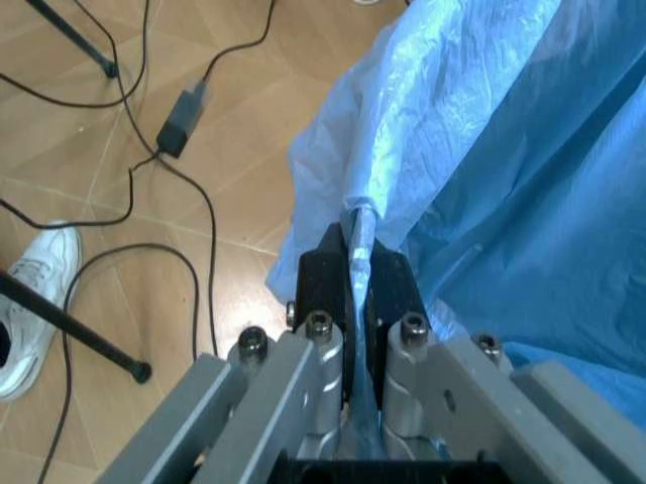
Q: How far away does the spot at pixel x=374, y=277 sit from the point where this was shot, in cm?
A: 9.8 centimeters
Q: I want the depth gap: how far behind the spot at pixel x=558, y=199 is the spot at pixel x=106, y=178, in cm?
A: 56.6 centimeters
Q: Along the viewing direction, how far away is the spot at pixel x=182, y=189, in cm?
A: 78.1 centimeters
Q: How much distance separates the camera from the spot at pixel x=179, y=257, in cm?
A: 73.9 centimeters
